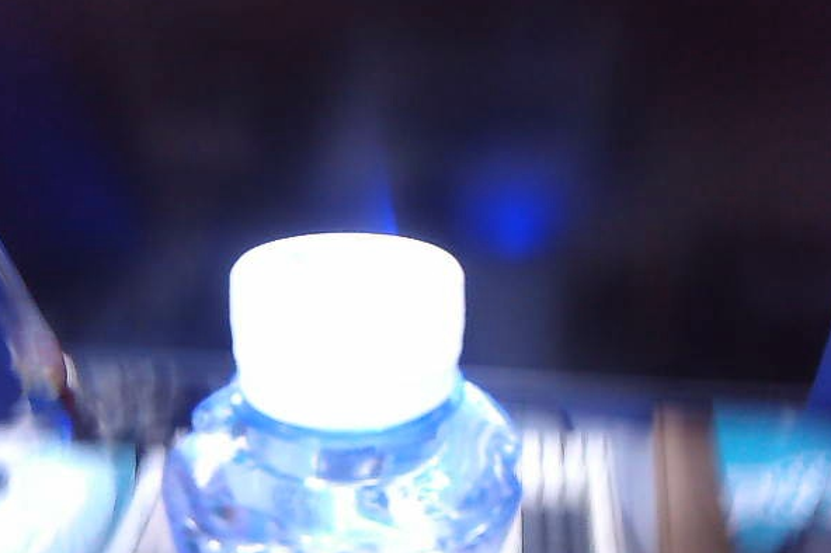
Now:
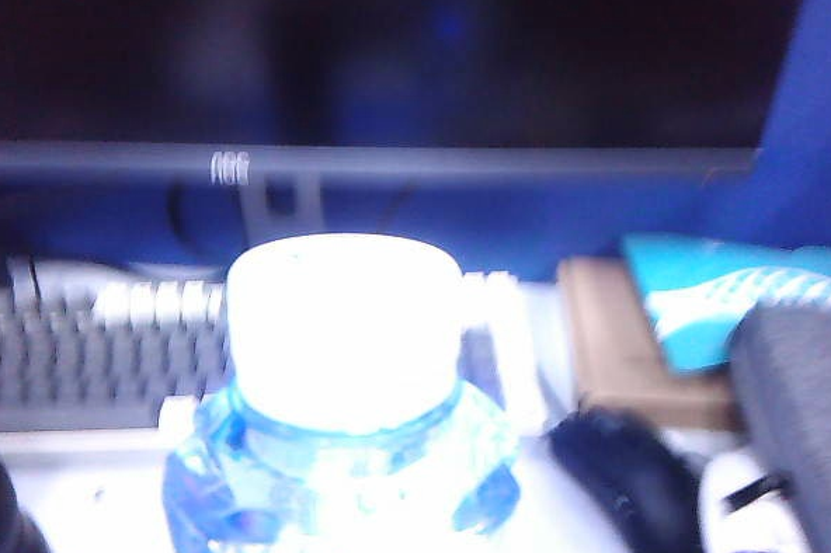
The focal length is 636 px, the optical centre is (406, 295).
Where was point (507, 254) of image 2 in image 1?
[606, 412]
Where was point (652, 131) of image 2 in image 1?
[714, 384]
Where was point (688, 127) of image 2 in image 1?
[745, 383]
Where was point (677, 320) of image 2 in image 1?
[748, 506]
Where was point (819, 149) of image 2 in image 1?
out of view
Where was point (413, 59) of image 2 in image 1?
[522, 335]
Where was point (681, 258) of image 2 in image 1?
[758, 439]
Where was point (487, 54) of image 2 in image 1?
[579, 334]
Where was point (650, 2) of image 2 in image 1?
[706, 308]
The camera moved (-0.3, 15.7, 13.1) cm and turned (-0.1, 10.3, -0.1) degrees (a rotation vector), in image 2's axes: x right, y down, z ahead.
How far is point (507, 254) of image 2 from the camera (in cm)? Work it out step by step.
In image 1: (606, 412)
Lens distortion: small
With the camera's turn undone = (606, 412) rotated by (0.1, -10.3, 0.1) degrees = (486, 407)
Shift in y = 407 - 254 = 153 px
Pixels from centre = 407 - 295 = 112 px
Depth = (focal length * move down - pixels from centre * move ahead) / shift = (636 * 15.7 - 112 * 13.1) / 153 = (9985.2 - 1467.2) / 153 = 8518 / 153 = 55.7 cm
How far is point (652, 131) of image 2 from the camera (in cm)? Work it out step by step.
In image 1: (714, 384)
Lens distortion: small
With the camera's turn undone = (714, 384) rotated by (0.1, -10.3, 0.1) degrees = (583, 377)
Shift in y = 377 - 131 = 246 px
Pixels from centre = 377 - 295 = 82 px
Depth = (focal length * move down - pixels from centre * move ahead) / shift = (636 * 15.7 - 82 * 13.1) / 246 = (9985.2 - 1074.2) / 246 = 8911 / 246 = 36.2 cm
